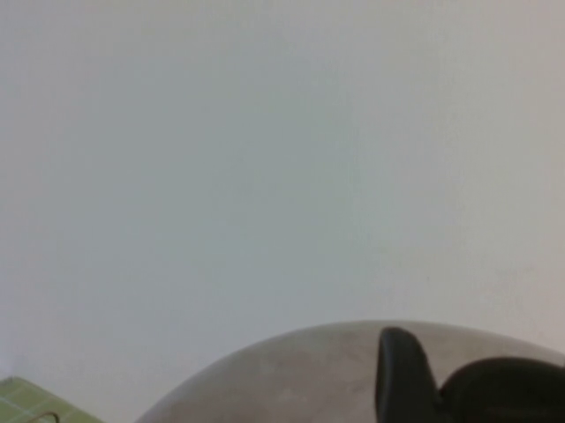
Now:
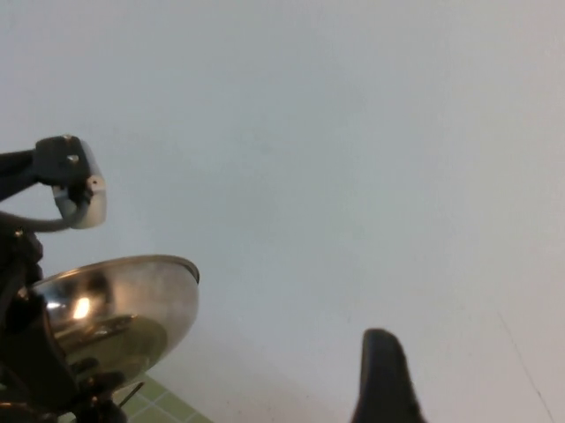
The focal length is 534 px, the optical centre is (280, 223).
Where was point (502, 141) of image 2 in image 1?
[498, 137]
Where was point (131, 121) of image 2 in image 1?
[103, 187]
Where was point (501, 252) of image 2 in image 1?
[522, 258]
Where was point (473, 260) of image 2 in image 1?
[493, 272]
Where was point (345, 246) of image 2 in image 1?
[350, 280]
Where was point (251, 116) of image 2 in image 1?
[225, 160]
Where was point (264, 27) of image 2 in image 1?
[222, 65]
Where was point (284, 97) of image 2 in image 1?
[256, 133]
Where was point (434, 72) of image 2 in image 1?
[409, 77]
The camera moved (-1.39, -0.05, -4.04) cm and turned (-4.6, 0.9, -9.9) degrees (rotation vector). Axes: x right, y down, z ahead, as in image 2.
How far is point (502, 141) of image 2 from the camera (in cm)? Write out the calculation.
In image 1: (498, 137)
Lens distortion: small
With the camera's turn undone = (498, 137) rotated by (4.6, -0.9, 9.9) degrees = (506, 132)
Parallax in y = 132 - 141 = -9 px, too small to triangulate
Depth by eye: about 38.5 cm
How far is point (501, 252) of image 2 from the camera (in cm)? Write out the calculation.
In image 1: (522, 258)
Lens distortion: small
With the camera's turn undone = (522, 258) rotated by (4.6, -0.9, 9.9) degrees = (505, 255)
Parallax in x = 505 - 501 = 4 px, too small to triangulate
Depth by eye: about 40.6 cm
